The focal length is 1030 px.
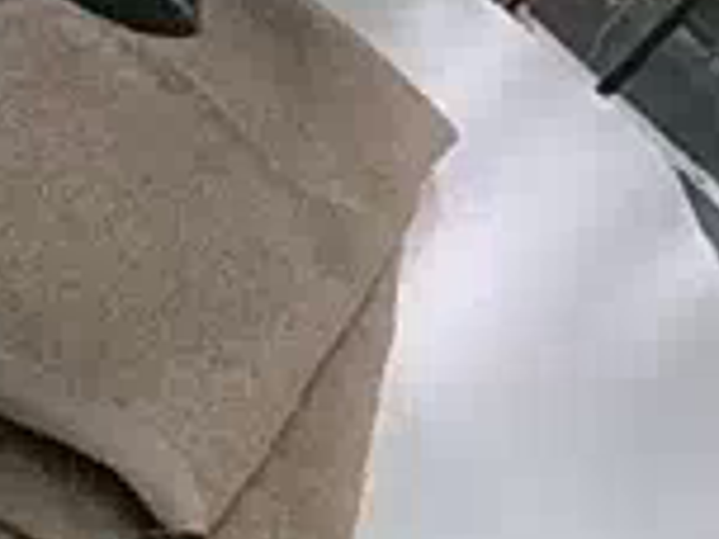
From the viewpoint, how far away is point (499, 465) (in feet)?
1.347

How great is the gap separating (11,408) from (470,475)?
19.9 centimetres

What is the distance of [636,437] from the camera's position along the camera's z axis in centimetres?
51.2

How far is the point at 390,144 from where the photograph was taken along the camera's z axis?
483 mm

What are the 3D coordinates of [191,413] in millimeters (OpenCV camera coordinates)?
(-39, 35, 268)

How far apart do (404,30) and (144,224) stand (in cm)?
47.5

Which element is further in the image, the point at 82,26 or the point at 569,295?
the point at 569,295

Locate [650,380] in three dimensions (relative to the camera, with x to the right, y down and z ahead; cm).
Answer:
(17.0, 6.6, 58.3)

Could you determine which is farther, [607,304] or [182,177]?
[607,304]

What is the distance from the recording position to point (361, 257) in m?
0.393

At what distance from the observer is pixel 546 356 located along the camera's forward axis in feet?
1.691

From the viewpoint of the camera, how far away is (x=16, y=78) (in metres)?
0.355

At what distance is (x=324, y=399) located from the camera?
33.1 centimetres

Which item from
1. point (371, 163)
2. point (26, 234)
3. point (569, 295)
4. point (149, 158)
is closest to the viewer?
point (26, 234)

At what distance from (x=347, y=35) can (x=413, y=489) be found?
0.805ft

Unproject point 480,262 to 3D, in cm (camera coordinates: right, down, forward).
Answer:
(6.5, -0.4, 55.2)

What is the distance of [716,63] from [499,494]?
7.400m

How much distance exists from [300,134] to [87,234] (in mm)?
151

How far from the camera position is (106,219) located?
0.326 m

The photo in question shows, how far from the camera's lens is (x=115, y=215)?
329 mm

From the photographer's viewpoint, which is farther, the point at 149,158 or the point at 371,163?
the point at 371,163

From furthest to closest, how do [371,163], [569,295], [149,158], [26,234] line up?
[569,295]
[371,163]
[149,158]
[26,234]

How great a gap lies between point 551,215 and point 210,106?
1.063 feet
